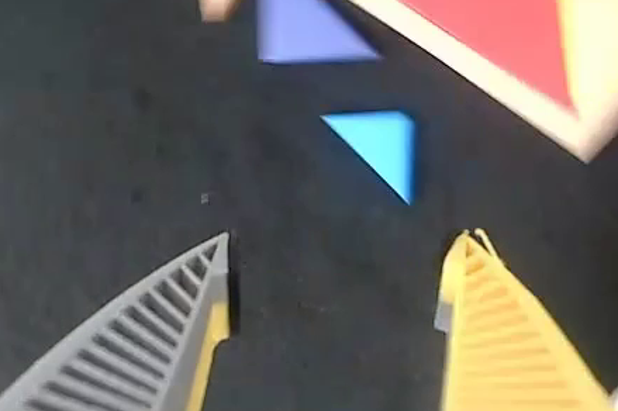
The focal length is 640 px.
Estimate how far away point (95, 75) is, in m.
0.328
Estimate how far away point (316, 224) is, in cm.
28.3
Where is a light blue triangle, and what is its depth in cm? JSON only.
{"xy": [382, 144], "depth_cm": 25.6}
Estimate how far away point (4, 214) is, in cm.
36.8
